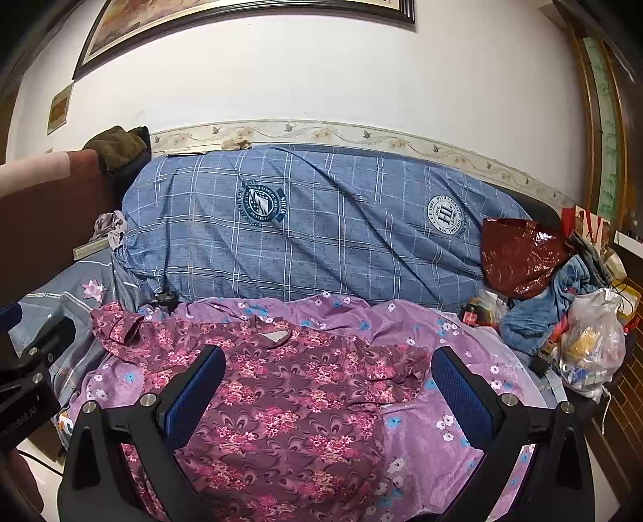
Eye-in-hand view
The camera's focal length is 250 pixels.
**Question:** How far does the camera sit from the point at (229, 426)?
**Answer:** 312 mm

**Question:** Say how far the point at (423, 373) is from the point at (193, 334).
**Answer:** 491 mm

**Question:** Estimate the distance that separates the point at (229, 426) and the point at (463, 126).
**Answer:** 1261 mm

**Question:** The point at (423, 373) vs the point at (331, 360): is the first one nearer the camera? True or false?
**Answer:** true

